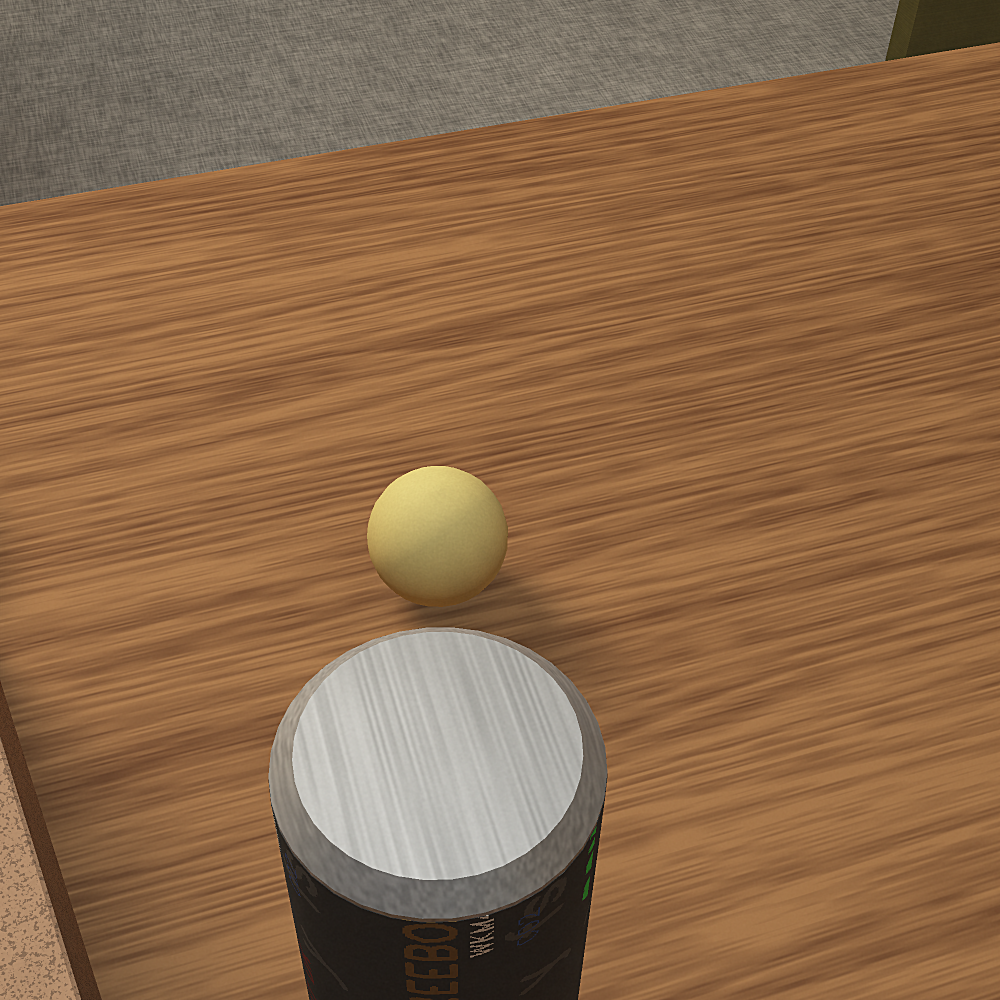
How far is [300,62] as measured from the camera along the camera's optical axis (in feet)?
7.086

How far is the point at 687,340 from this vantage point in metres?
0.490

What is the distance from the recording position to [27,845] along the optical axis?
10.99 inches

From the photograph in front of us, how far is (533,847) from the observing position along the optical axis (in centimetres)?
20.8

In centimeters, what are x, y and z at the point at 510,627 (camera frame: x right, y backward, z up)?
(0.3, -40.4, -3.6)

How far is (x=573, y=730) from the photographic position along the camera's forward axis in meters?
0.222

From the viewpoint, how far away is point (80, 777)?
36.9 cm

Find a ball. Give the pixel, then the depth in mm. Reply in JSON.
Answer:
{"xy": [437, 536], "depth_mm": 381}

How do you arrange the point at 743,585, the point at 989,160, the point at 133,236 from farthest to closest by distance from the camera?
the point at 989,160
the point at 133,236
the point at 743,585

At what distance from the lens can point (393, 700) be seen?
0.739 feet

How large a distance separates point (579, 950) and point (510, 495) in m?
0.209

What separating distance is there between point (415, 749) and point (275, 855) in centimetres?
15.1

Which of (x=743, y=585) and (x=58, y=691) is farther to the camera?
(x=743, y=585)

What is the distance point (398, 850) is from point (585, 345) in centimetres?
30.2

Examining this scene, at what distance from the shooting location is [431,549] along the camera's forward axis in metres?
0.381

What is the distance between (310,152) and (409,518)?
170.6 centimetres

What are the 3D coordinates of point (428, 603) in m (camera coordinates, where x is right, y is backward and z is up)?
(-0.020, -0.393, -0.029)

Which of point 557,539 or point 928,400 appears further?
point 928,400
